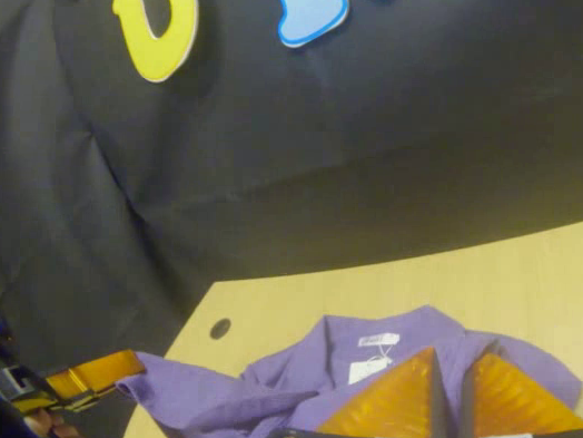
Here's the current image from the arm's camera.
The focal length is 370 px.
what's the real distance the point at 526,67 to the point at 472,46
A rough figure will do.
approximately 6 centimetres

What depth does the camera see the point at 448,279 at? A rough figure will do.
approximately 40 centimetres

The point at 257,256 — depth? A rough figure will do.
approximately 75 centimetres

